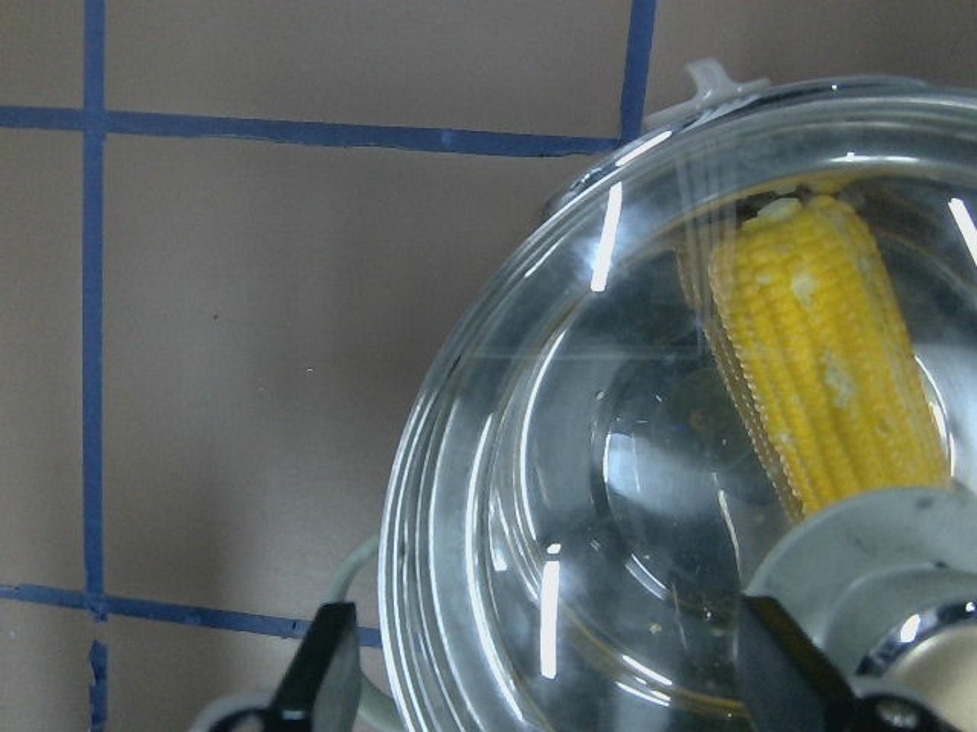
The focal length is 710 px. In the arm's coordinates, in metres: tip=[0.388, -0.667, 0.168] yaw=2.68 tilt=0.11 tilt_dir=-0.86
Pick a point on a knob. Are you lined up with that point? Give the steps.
Knob: at (895, 609)
Spot straight below the gripper: (553, 489)
Error right in the picture ≈ 0.065 m
Error up in the picture ≈ 0.013 m (measured in the arm's xy plane; from this camera angle, the point appears below the landing spot)
Picture right, in the arm's axes = (cos(yaw), sin(yaw)) = (cos(2.68), sin(2.68)) = (-0.895, 0.445)
Picture up, in the arm's axes = (-sin(yaw), cos(yaw)) = (-0.445, -0.895)
Move = error right * picture right + error up * picture up = 0.065 * (-0.895, 0.445) + 0.013 * (-0.445, -0.895) = (-0.064, 0.017) m
New position = tip + move = (0.388, -0.667) + (-0.064, 0.017) = (0.324, -0.650) m
Length of the move = sqrt((-0.064)^2 + 0.017^2) = 0.066 m
Lined up (within 0.02 m)? 0.066 >= 0.02, so no
